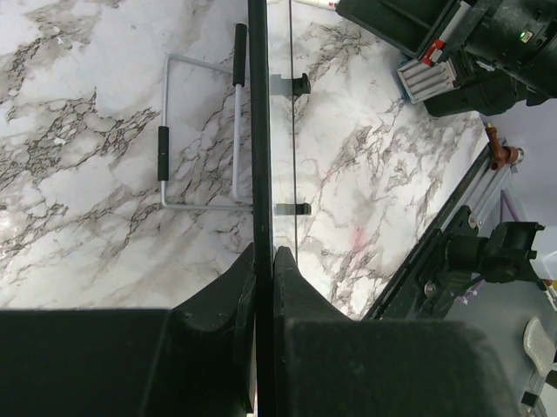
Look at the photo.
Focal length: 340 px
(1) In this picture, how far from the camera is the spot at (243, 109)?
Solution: Its depth is about 38.4 centimeters.
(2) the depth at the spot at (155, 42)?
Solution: The camera is 33.3 centimeters from the spot at (155, 42).
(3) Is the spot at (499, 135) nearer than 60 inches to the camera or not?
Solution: yep
